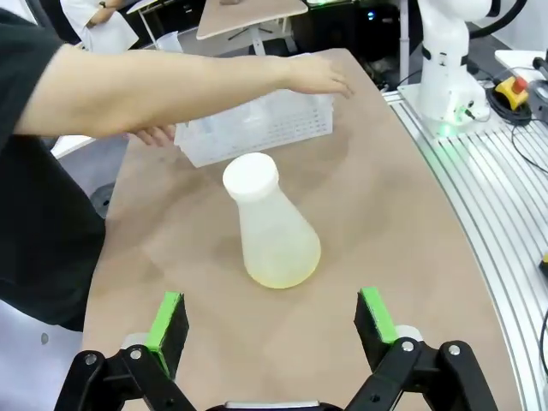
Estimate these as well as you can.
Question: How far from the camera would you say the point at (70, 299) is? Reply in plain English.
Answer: The range from the camera to the point at (70, 299) is 44.0 centimeters.

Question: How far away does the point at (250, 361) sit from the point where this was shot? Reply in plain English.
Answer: The estimated depth of the point at (250, 361) from the camera is 33.7 centimeters.

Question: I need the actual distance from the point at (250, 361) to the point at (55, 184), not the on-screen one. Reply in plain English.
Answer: A string stretched from the point at (250, 361) to the point at (55, 184) would measure 40.4 centimeters.

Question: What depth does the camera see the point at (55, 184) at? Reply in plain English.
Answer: The z-distance from the camera to the point at (55, 184) is 41.8 centimeters.

